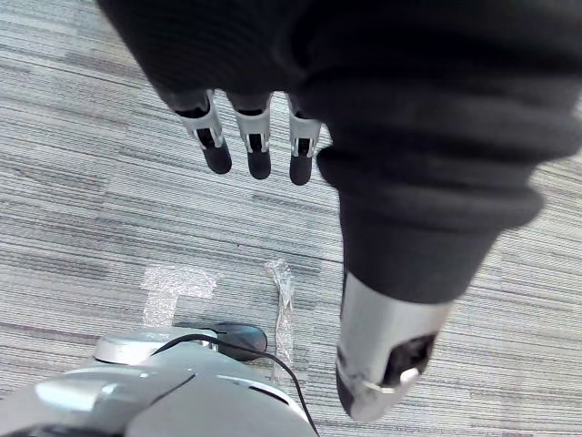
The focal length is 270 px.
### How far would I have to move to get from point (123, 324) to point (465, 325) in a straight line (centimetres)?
73.5 centimetres.

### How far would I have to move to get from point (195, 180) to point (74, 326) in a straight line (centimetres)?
35.9 centimetres.

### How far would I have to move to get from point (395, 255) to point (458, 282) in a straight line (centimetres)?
2.0 centimetres.

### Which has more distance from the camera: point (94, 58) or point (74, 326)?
Point (94, 58).

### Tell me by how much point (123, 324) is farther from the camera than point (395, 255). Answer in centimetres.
46.6 centimetres.

